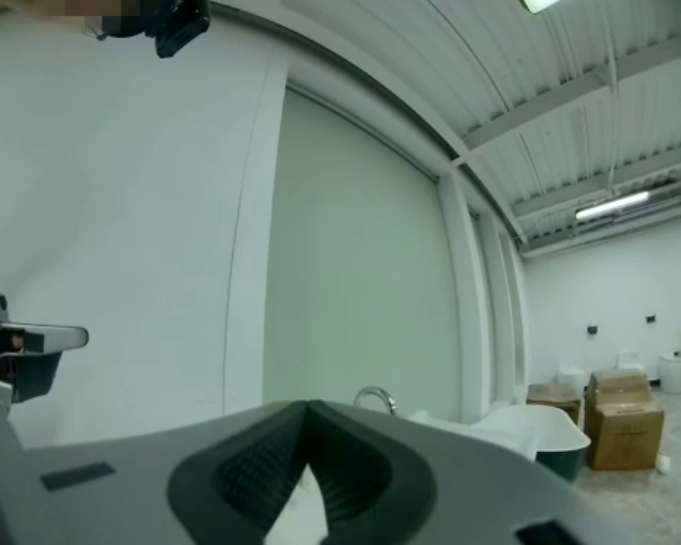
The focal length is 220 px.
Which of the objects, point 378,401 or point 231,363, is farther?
point 378,401

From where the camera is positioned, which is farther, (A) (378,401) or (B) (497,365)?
(B) (497,365)

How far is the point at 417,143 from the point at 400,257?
104.3 centimetres

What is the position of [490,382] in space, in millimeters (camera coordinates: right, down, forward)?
(1649, 1127, 2025)

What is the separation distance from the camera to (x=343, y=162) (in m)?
1.194

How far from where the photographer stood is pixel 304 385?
0.718 metres

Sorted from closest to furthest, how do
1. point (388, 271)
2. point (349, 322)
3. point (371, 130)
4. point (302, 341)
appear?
point (302, 341)
point (349, 322)
point (388, 271)
point (371, 130)

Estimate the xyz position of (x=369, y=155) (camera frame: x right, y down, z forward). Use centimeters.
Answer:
(20.8, -78.0, 140.5)

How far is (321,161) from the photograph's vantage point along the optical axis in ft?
3.539

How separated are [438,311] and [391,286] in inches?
21.04

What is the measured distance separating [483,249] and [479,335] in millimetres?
1465

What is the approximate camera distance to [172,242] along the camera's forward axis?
0.421m

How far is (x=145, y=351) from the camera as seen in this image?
0.330 metres

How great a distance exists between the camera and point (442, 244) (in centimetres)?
178.5

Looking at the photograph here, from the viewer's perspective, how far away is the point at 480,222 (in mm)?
2678

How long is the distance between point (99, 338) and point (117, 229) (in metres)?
0.245

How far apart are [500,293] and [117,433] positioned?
10.391 ft

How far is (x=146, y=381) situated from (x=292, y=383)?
1.550ft

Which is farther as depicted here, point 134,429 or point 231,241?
point 231,241

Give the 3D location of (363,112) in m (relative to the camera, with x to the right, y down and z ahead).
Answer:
(0.187, -1.085, 1.356)

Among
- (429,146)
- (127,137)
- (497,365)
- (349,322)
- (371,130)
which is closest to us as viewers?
(127,137)

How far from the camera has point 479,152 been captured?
1831 millimetres

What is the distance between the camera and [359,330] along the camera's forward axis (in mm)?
954
